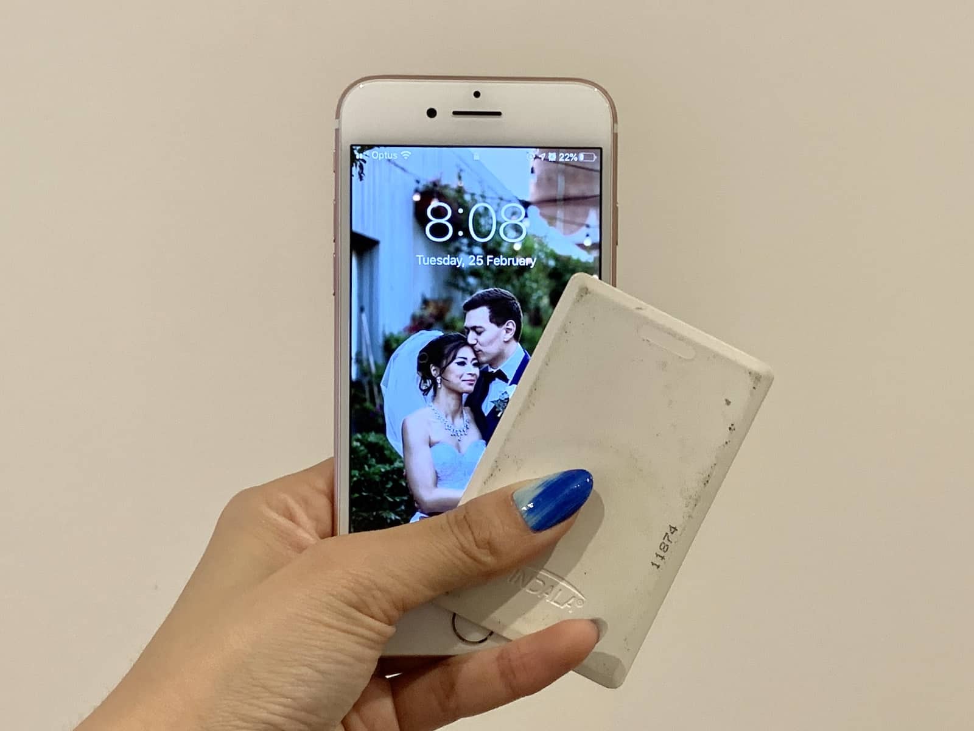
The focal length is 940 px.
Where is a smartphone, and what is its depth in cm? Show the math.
Location: (451, 284)
Endpoints: (389, 650), (498, 81)
Size in pixels = √((498 - 389)² + (650 - 81)²) = 579 px
Actual size ≈ 15.0 cm
Depth = focal length × actual size / size in pixels = 940 × 15.0 / 579 = 24.4 cm
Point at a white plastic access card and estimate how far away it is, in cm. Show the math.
Location: (633, 461)
Endpoints: (578, 672), (660, 312)
Size in pixels = √((660 - 578)² + (672 - 312)²) = 369 px
Actual size ≈ 8.3 cm
Depth = focal length × actual size / size in pixels = 940 × 8.3 / 369 = 21.1 cm
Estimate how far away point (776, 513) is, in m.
0.274
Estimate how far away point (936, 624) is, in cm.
27.6
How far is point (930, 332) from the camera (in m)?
0.275
